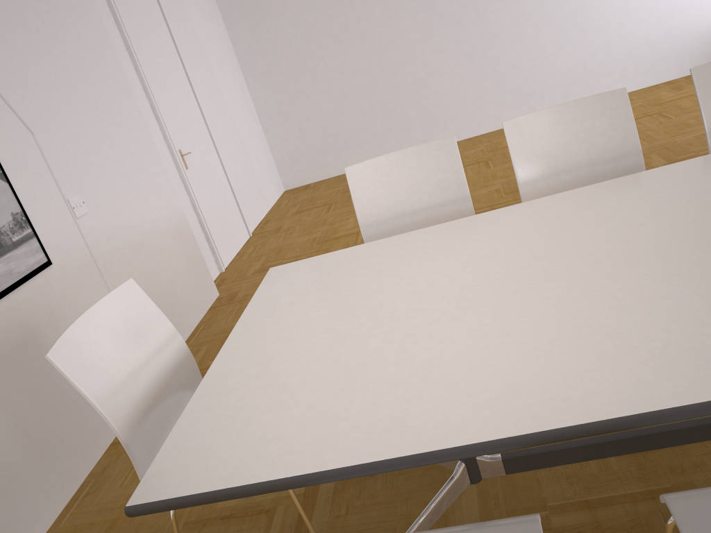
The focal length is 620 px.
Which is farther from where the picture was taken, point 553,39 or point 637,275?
point 553,39

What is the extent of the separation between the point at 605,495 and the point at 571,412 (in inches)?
35.8

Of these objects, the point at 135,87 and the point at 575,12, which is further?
the point at 575,12

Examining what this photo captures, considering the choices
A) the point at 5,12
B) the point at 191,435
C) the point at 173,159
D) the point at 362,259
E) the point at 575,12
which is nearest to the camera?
the point at 191,435

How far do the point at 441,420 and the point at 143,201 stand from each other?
3.09 meters

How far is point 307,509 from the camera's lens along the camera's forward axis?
2.11m

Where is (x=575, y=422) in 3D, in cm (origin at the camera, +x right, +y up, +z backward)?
(37, -28, -103)

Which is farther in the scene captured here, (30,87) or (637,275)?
(30,87)

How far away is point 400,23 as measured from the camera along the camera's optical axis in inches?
254

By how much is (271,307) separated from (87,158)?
1971 millimetres

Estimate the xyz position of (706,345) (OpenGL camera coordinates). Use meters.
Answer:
(0.63, -0.17, -1.11)

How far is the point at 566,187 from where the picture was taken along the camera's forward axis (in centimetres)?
244

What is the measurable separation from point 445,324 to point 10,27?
2.75 meters

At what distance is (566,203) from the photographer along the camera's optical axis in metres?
1.98

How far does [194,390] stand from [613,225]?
139 centimetres

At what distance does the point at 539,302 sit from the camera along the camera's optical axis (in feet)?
4.73

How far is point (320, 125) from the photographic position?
22.7ft

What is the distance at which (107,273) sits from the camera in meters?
3.27

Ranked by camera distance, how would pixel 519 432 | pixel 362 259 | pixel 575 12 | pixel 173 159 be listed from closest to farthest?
pixel 519 432 < pixel 362 259 < pixel 173 159 < pixel 575 12

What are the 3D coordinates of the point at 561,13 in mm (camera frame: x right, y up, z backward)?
(2087, 2435, -6240)

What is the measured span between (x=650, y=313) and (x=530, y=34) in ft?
18.8

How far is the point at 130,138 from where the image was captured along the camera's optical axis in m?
3.83

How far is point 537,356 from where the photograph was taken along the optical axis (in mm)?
1242
